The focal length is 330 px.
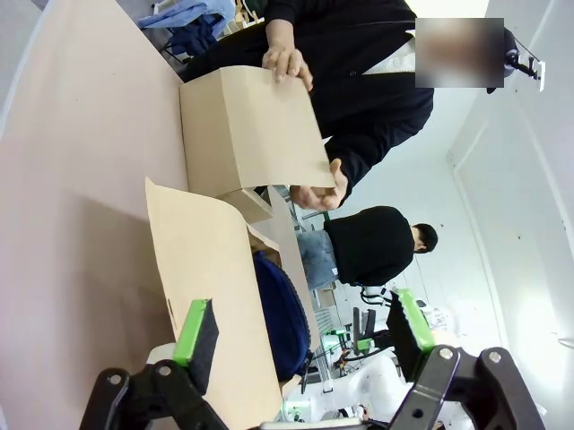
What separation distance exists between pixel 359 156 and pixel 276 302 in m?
0.46

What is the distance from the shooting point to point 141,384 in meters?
0.09

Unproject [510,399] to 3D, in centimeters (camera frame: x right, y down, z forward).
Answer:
(6.4, 5.1, 6.6)

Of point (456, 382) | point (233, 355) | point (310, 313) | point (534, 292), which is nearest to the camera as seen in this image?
point (456, 382)

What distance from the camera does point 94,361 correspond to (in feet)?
0.72

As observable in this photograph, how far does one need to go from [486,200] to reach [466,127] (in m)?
0.93

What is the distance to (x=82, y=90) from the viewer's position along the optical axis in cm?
28.2

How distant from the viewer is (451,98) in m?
3.08

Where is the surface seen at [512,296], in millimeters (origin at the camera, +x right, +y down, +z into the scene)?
(2678, 906, 3137)

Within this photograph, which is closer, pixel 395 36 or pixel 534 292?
pixel 395 36

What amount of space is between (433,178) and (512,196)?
121.2 centimetres

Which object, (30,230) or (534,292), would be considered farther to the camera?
(534,292)

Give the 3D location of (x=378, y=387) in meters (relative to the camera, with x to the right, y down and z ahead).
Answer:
(0.286, 0.519, 0.889)

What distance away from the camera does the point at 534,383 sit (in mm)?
2683

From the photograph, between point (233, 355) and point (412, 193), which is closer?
point (233, 355)

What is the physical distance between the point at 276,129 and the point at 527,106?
307.2 cm

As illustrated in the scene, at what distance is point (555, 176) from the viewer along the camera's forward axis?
2.22 metres

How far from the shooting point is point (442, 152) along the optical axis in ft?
12.99

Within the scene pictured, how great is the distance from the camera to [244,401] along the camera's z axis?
26.5cm

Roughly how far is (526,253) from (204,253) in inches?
145.36

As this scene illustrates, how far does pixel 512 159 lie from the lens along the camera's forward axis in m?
2.80

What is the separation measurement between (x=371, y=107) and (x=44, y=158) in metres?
0.76

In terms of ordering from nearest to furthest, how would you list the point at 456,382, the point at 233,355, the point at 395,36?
the point at 456,382 < the point at 233,355 < the point at 395,36
